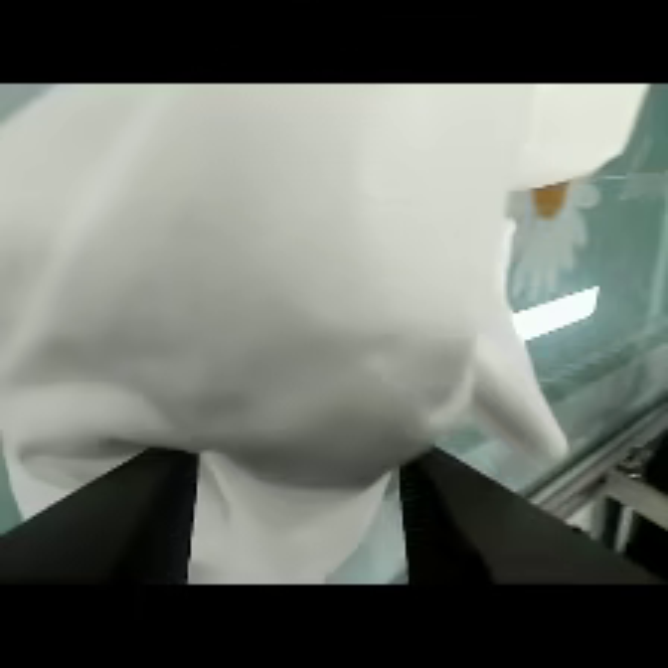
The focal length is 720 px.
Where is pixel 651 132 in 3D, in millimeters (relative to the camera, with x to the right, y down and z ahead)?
(209, -131, 440)

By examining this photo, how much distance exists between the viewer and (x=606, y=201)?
42.1 centimetres

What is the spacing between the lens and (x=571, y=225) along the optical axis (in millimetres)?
395

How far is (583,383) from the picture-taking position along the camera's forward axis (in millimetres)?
457

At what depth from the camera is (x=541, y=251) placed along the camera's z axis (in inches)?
14.86

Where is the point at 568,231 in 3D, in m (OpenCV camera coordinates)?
(0.141, -0.063, 0.395)

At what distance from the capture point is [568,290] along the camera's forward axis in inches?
16.17

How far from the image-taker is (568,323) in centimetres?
42.0

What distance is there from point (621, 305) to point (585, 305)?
0.057 m

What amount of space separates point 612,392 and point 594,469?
55 millimetres

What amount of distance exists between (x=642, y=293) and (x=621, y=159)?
11.8 cm

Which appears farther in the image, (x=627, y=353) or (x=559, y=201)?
(x=627, y=353)

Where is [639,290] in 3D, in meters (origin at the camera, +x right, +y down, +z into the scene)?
(0.225, -0.038, 0.491)

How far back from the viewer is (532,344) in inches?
15.43

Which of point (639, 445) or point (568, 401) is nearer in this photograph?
point (568, 401)

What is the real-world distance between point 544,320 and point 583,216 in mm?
65

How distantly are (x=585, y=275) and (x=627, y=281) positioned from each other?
67 millimetres

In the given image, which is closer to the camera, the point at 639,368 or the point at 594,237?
the point at 594,237

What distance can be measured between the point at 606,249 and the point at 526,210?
0.110 meters

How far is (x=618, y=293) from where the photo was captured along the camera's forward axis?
46.6cm

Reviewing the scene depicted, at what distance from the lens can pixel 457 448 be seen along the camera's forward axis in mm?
356
